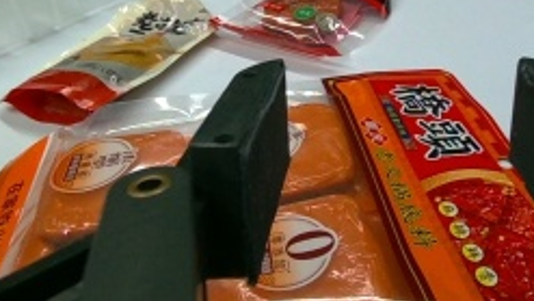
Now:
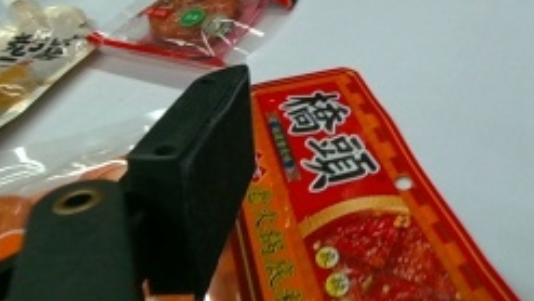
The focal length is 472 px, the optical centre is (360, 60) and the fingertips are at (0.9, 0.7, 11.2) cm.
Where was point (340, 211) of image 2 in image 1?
[454, 176]
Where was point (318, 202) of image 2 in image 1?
[434, 168]
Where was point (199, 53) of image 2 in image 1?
[312, 43]
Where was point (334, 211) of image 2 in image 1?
[448, 176]
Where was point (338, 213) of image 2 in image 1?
[452, 178]
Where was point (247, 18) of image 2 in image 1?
[348, 21]
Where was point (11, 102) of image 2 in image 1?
[153, 63]
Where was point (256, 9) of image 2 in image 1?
[355, 15]
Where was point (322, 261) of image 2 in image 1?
[445, 211]
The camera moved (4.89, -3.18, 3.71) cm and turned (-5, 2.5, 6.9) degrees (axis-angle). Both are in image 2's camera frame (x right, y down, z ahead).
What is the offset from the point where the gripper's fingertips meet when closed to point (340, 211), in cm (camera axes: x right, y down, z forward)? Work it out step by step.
In image 1: (454, 176)
Lens distortion: small
With the camera's turn undone = (454, 176) rotated by (5, -2.5, -6.9) degrees = (442, 122)
Disparity in x = 442 - 340 = 102 px
Pixels from centre = 442 - 360 = 82 px
Depth = (focal length · move right - pixels from centre · move ahead) / disparity = (472 · 4.89 - 82 · 3.71) / 102 = (2308.08 - 304.22) / 102 = 2003.86 / 102 = 19.6 cm
Right of the camera = (x - centre x) · depth / focal length = (340 - 360) · 19.6 / 472 = -0.8 cm
Down from the camera = (y - centre y) · depth / focal length = (211 - 60) · 19.6 / 472 = 6.3 cm
From the fingertips = (right, down, depth) - fingertips = (-0.8, 6.3, 19.6) - (0.9, 0.7, 11.2) = (-1.7, 5.6, 8.4) cm
Between the fingers? no
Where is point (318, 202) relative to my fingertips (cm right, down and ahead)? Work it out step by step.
In image 1: (434, 168)
Lens distortion: small
With the camera's turn undone = (434, 168) rotated by (5, -2.5, -6.9) degrees = (422, 117)
Disparity in x = 422 - 318 = 104 px
Pixels from centre = 422 - 360 = 62 px
Depth = (focal length · move right - pixels from centre · move ahead) / disparity = (472 · 4.89 - 62 · 3.71) / 104 = (2308.08 - 230.02) / 104 = 2078.06 / 104 = 20.0 cm
Right of the camera = (x - centre x) · depth / focal length = (318 - 360) · 20.0 / 472 = -1.8 cm
Down from the camera = (y - centre y) · depth / focal length = (202 - 60) · 20.0 / 472 = 6.0 cm
From the fingertips = (right, down, depth) - fingertips = (-1.8, 6.0, 20.0) - (0.9, 0.7, 11.2) = (-2.7, 5.3, 8.8) cm
Between the fingers? no
